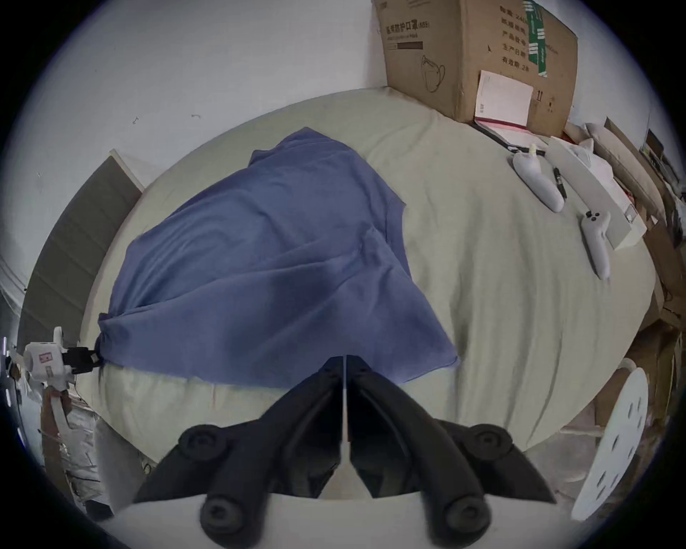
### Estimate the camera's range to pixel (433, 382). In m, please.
Roughly 0.136 meters

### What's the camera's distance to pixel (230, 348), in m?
Roughly 0.167 meters

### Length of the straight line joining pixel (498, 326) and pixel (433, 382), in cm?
Roughly 7.9 centimeters

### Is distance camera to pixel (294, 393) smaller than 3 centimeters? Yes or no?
No

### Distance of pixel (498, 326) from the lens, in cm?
Roughly 14.3 centimeters

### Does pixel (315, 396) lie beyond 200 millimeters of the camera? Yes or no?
No

